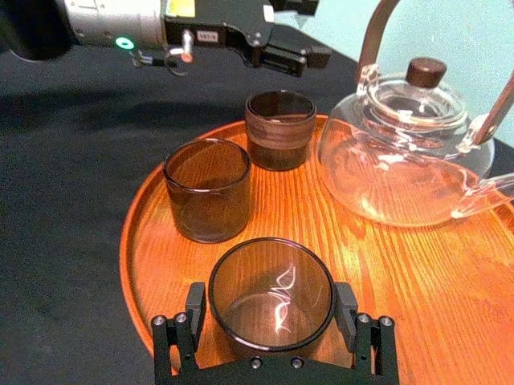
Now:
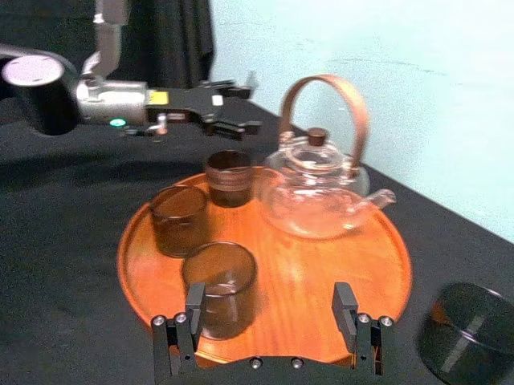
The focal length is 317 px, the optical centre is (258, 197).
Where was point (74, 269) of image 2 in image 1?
[65, 249]
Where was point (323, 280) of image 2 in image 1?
[415, 294]
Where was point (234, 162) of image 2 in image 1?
[286, 108]
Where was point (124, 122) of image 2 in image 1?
[134, 43]
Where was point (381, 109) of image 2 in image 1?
[497, 36]
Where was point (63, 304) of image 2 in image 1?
[45, 303]
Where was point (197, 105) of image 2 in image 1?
[238, 19]
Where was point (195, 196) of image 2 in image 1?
[229, 155]
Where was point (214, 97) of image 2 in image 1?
[261, 9]
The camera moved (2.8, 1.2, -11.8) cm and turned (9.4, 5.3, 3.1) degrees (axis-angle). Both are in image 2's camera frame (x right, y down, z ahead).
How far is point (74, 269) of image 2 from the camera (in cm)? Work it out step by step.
In image 1: (65, 249)
Lens distortion: small
Without the rotation = (65, 249) rotated by (-9.4, -5.3, -3.1) degrees = (17, 322)
Disparity in x = 17 − 74 = -57 px
Pixels from centre = 17 − 258 = -241 px
Depth = (focal length × move right − pixels from centre × move ahead) ÷ disparity = (317 × 2.8 − (-241) × (-11.8)) ÷ (-57) = (887.6 − 2843.8) ÷ (-57) = -1956.2 ÷ (-57) = 34.3 cm
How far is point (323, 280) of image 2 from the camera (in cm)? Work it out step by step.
In image 1: (415, 294)
Lens distortion: small
Without the rotation = (415, 294) rotated by (-9.4, -5.3, -3.1) degrees = (395, 341)
Disparity in x = 395 − 323 = 72 px
Pixels from centre = 395 − 258 = 137 px
Depth = (focal length × move right − pixels from centre × move ahead) ÷ disparity = (317 × 2.8 − 137 × (-11.8)) ÷ 72 = (887.6 − (-1616.6)) ÷ 72 = 2504.2 ÷ 72 = 34.8 cm
